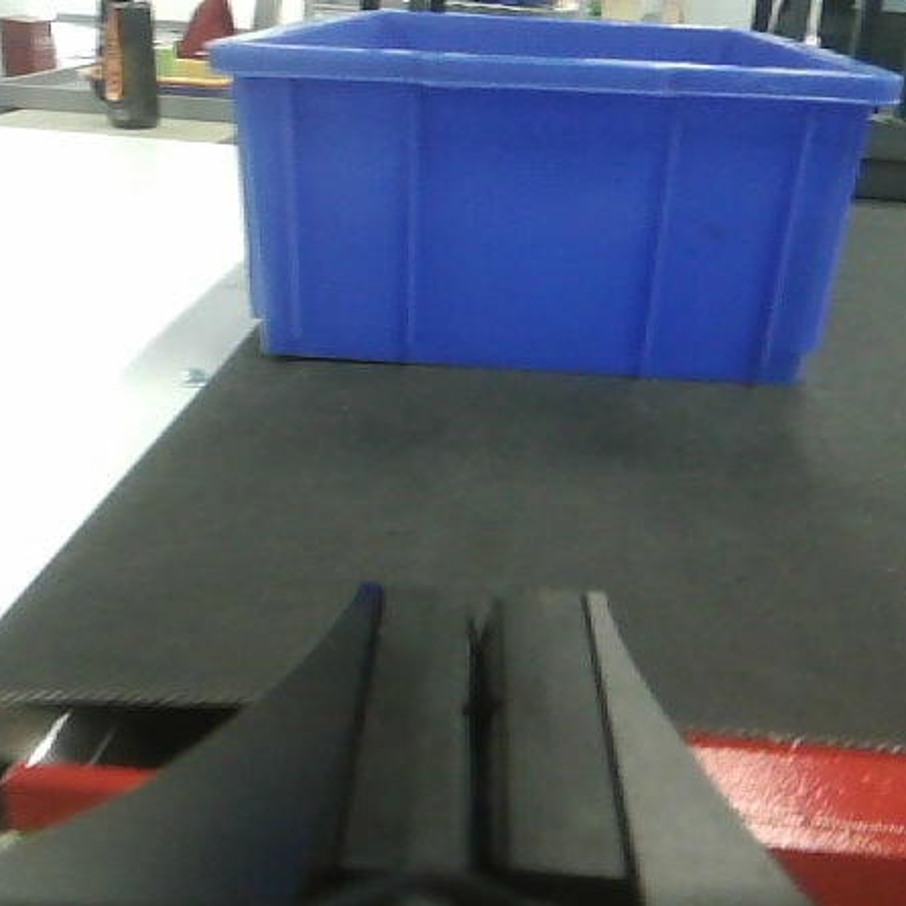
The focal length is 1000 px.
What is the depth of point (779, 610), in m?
0.368
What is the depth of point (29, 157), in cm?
118.9
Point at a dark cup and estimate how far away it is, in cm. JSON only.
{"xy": [133, 43], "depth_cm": 119.7}
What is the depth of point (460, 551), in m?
0.395
